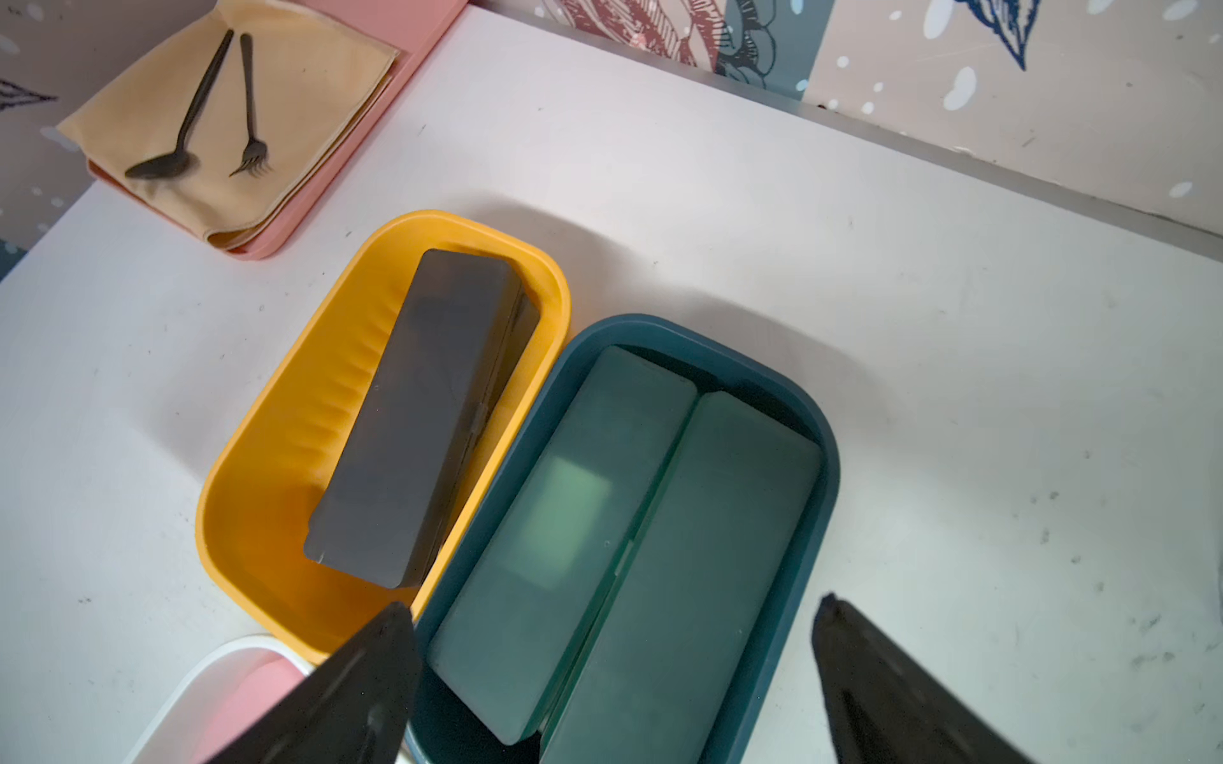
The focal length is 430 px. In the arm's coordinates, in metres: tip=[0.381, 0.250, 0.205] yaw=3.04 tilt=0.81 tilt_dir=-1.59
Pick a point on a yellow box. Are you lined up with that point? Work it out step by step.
Yellow box: pixel (269, 475)
Going straight down, the gripper lands at: (636, 579)
Error right in the image ~ -0.249 m
Error up in the image ~ 0.055 m
Image right, in the arm's axes = (cos(yaw), sin(yaw)) = (cos(3.04), sin(3.04)) = (-0.995, 0.101)
Image up, in the arm's axes = (-sin(yaw), cos(yaw)) = (-0.101, -0.995)
Move = error right * image right + error up * image up = -0.249 * (-0.995, 0.101) + 0.055 * (-0.101, -0.995) = (0.242, -0.080) m
Goal = tip + move = (0.381, 0.250) + (0.242, -0.080) = (0.623, 0.170) m
Distance to move = sqrt(0.242**2 + (-0.080)**2) = 0.255 m
Lined up (within 0.02 m)? 0.255 >= 0.02, so no
